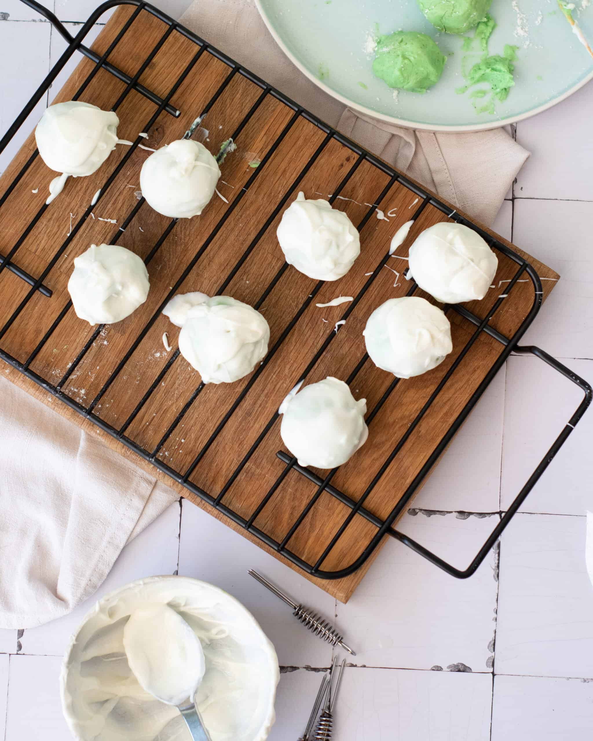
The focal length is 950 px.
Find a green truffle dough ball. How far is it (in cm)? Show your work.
Pixel: (408, 61)
Opposite edges: (376, 53), (442, 69)
Apparent size = √((442 - 376)² + (69 - 53)²) = 68 px
Real size ≈ 3.4 cm
Distance from the camera = focal length × real size / apparent size = 950 × 3.4 / 68 = 47.5 cm
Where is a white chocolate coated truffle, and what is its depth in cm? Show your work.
Pixel: (452, 263)
Opposite edges: (412, 245), (491, 282)
Apparent size = √((491 - 412)² + (282 - 245)²) = 87 px
Real size ≈ 4.0 cm
Distance from the camera = focal length × real size / apparent size = 950 × 4.0 / 87 = 43.7 cm
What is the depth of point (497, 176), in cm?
49.5
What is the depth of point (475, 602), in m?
0.511
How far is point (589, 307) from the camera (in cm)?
50.5
